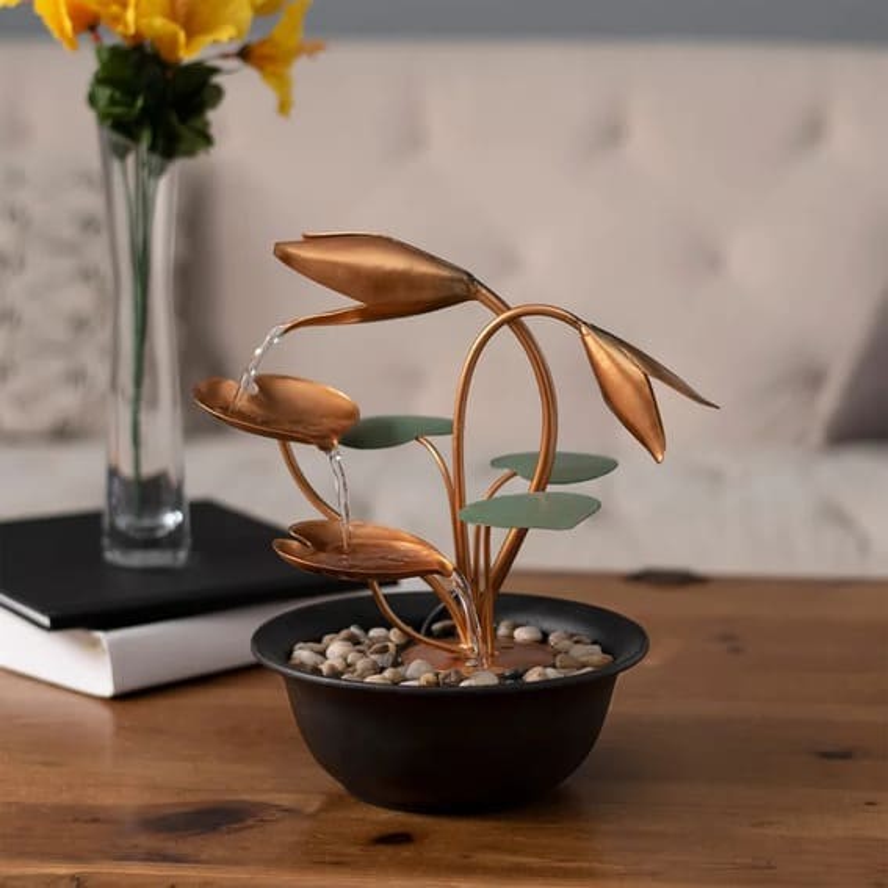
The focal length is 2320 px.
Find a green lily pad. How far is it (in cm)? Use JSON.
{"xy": [531, 511], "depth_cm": 103.3}
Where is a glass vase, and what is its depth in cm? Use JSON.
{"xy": [144, 364], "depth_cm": 150.2}
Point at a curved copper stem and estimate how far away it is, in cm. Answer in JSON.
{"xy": [544, 401], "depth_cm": 110.8}
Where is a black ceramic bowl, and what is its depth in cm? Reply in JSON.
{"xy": [450, 721], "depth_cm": 106.2}
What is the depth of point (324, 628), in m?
1.194
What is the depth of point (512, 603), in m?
1.228
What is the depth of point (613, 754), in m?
1.183
